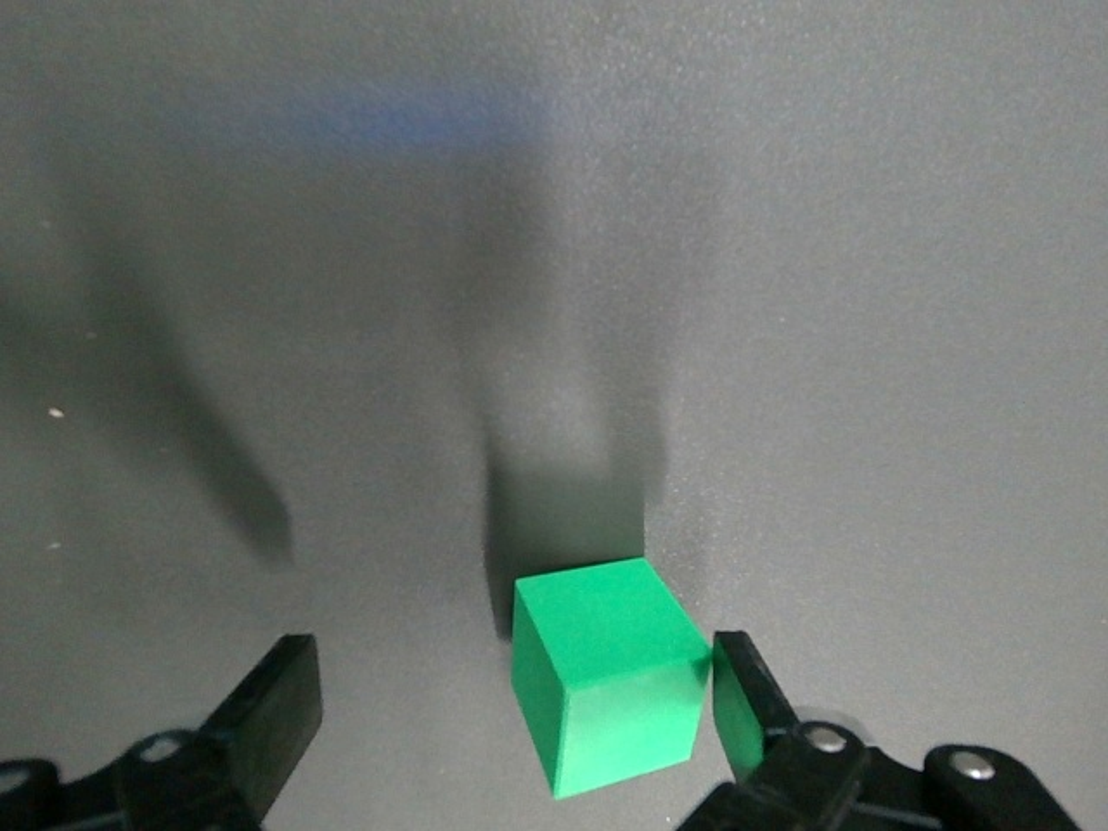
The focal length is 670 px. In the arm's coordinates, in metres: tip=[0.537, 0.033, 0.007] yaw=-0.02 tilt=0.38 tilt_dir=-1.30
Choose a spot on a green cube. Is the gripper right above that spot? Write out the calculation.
Green cube: pixel (605, 674)
Going straight down, the gripper lands at: (517, 676)
Offset right in the image ~ 0.018 m
Offset up in the image ~ 0.022 m
Image right, in the arm's axes = (cos(yaw), sin(yaw)) = (cos(-0.02), sin(-0.02)) = (1.000, -0.020)
Image up, in the arm's axes = (-sin(yaw), cos(yaw)) = (0.020, 1.000)
Move = offset right * image right + offset up * image up = 0.018 * (1.000, -0.020) + 0.022 * (0.020, 1.000) = (0.018, 0.022) m
Target = tip + move = (0.537, 0.033) + (0.018, 0.022) = (0.555, 0.055) m
Length of the move = sqrt(0.018**2 + 0.022**2) = 0.028 m
Lined up (within 0.02 m)? 0.028 >= 0.02, so no
